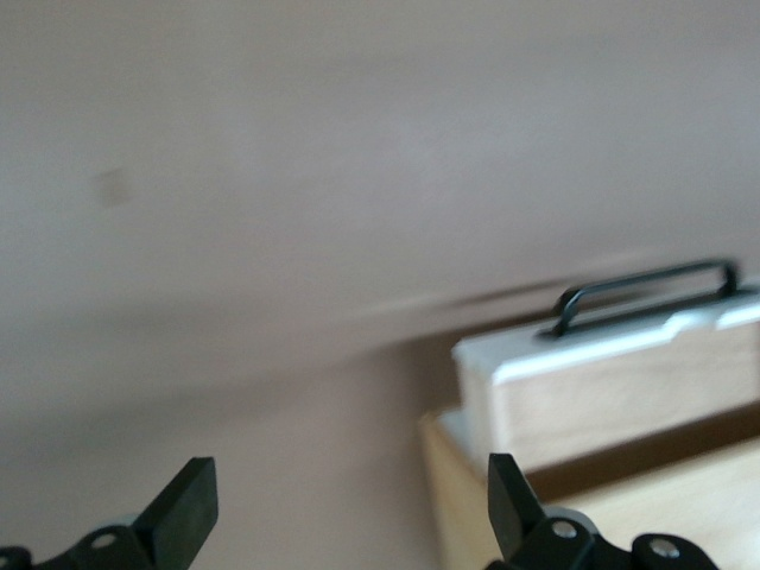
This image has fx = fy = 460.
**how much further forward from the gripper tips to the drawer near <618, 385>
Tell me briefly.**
Still 235 millimetres.

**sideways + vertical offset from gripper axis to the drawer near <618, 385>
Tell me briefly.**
You'd move 216 millimetres right and 42 millimetres down.

